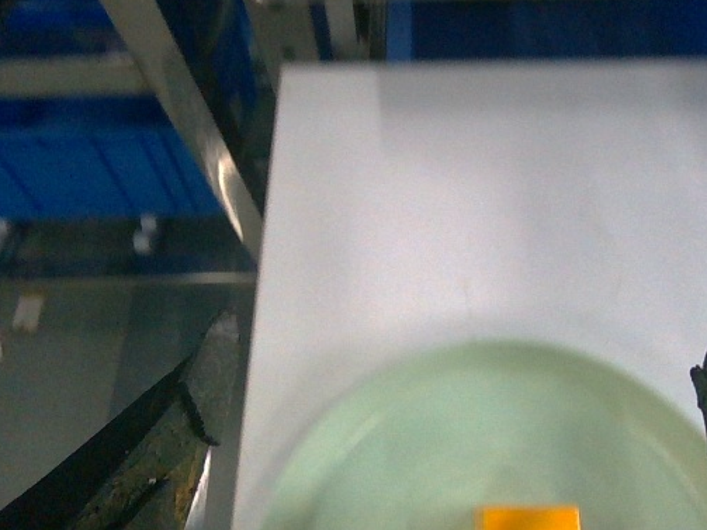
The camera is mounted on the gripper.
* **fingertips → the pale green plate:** 13 cm
